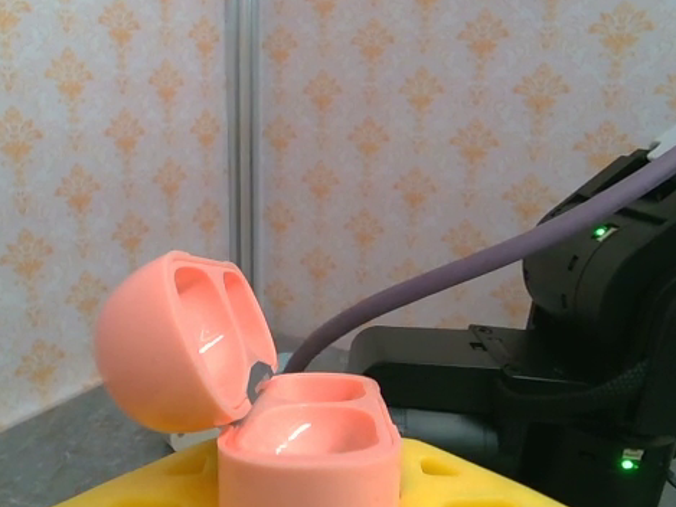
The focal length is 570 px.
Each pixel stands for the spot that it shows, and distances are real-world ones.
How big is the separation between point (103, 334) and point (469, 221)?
68.8cm

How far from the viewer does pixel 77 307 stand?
643 millimetres

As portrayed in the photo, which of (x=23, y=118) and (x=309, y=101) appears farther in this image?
(x=309, y=101)

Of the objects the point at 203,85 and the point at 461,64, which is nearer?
the point at 461,64

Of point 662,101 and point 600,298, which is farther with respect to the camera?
point 662,101

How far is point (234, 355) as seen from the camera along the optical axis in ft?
0.277

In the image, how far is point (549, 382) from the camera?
201 millimetres

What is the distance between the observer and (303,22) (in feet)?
2.551

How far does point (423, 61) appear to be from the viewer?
2.336ft

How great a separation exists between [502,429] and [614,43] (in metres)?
0.550

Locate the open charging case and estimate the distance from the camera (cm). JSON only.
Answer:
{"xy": [309, 491], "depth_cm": 5.5}

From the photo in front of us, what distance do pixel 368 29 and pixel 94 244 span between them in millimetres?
437

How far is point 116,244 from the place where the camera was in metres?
0.683

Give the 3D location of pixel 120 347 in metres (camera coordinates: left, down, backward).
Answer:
(0.024, 0.010, -0.060)

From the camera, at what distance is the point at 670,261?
0.603ft

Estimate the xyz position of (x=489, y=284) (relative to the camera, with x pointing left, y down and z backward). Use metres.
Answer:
(-0.189, 0.039, -0.724)

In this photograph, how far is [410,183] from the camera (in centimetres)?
75.0

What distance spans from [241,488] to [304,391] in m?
0.034
